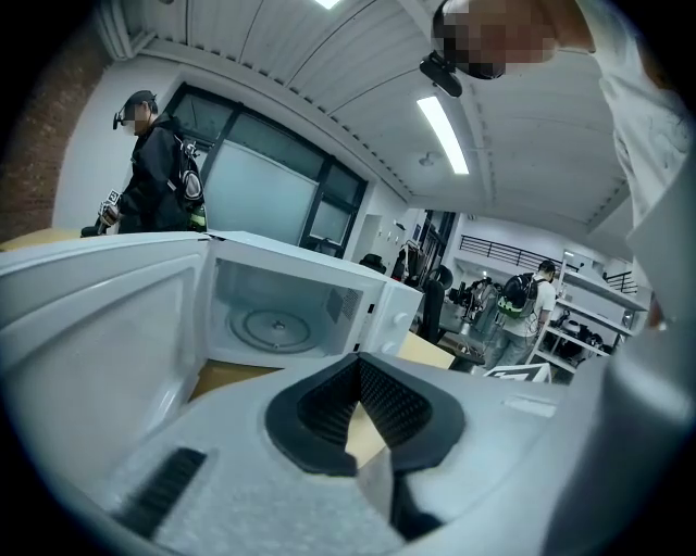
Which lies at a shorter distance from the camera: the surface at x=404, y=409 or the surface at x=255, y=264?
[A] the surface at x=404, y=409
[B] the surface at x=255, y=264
A

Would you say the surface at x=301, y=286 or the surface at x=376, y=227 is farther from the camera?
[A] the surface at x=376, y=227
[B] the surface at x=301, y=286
A

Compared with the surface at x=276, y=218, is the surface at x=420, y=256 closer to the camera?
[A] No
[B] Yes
A

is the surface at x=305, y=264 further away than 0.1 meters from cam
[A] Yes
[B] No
A

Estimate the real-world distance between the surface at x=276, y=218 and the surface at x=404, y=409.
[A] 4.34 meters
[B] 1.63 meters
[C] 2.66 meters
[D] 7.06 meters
C

